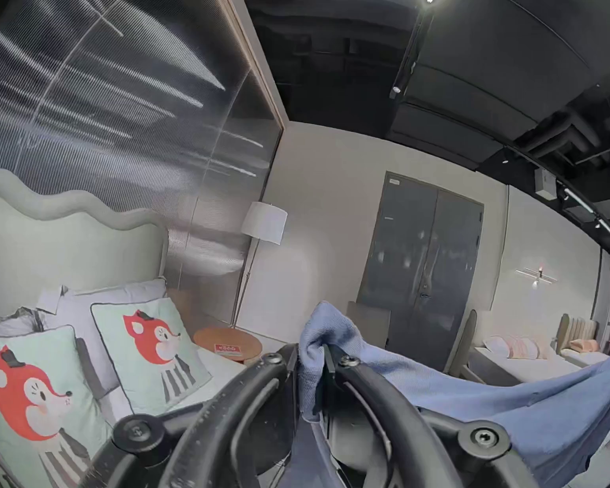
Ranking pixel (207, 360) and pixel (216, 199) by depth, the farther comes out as pixel (216, 199).
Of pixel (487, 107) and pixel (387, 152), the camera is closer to pixel (487, 107).
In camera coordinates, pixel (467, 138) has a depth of 1.9 m.
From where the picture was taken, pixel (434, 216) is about 2.4 m away.
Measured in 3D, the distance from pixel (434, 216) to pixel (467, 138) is 1.0 m.
